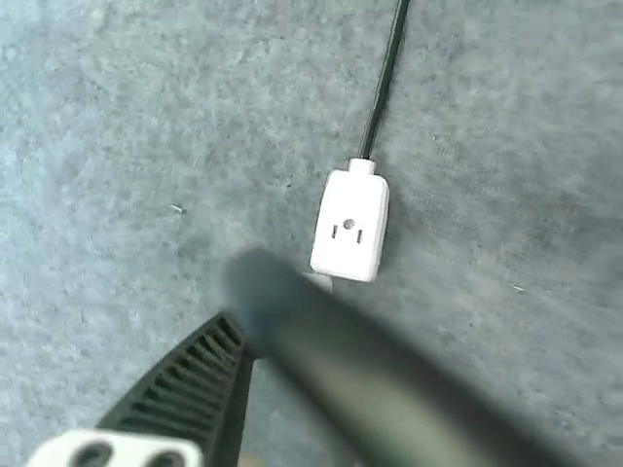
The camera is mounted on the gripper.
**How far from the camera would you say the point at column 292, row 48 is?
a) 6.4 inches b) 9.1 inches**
b

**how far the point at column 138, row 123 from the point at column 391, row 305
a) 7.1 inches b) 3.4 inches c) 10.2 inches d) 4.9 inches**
a

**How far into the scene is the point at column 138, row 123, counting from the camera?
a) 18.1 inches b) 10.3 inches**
b

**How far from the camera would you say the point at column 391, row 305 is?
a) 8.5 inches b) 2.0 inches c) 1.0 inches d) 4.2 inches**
a

